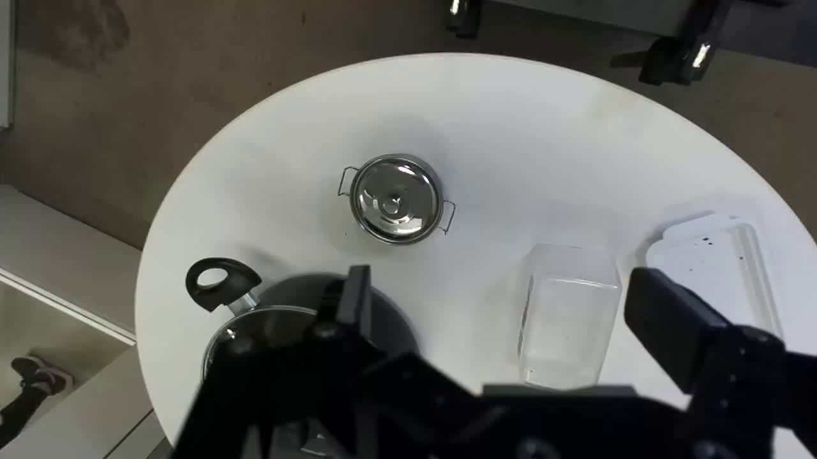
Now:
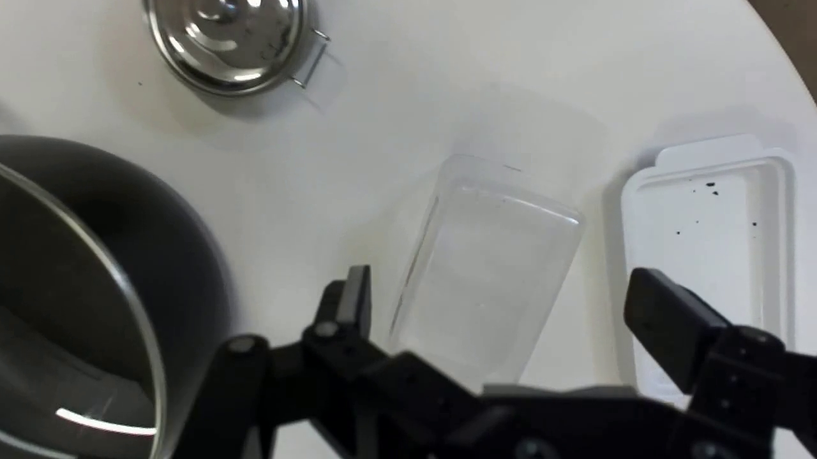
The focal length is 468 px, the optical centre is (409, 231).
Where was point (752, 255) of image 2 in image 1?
[743, 277]
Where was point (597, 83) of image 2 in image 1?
[618, 193]
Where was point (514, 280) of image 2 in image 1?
[589, 311]
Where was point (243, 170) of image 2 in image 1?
[412, 272]
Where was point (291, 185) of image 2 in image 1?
[442, 276]
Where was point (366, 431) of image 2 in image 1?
on the gripper
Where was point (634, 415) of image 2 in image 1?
on the gripper
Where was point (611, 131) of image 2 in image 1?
[633, 218]
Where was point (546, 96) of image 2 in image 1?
[588, 205]
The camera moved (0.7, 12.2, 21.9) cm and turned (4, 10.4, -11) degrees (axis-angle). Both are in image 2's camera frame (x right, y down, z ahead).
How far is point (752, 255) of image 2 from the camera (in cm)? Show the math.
Match in image 1: (743, 277)
Lens distortion: small
Corrected for the turn = (743, 277) rotated by (-4, -10.4, 11) degrees = (616, 354)
Shift in x = 616 - 752 = -136 px
Pixels from centre = 616 - 409 = 207 px
Depth = (focal length * move right - pixels from centre * move ahead) / shift = (468 * 0.7 - 207 * 21.9) / (-136) = (327.6 - 4533.3) / (-136) = -4205.7 / (-136) = 30.9 cm
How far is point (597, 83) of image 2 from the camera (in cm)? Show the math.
Match in image 1: (618, 193)
Lens distortion: small
Corrected for the turn = (618, 193) rotated by (-4, -10.4, 11) degrees = (523, 257)
Shift in y = 257 - 83 = 174 px
Pixels from centre = 257 - 231 = 26 px
Depth = (focal length * move down - pixels from centre * move ahead) / shift = (468 * 12.2 - 26 * 21.9) / 174 = (5709.6 - 569.4) / 174 = 5140.2 / 174 = 29.5 cm
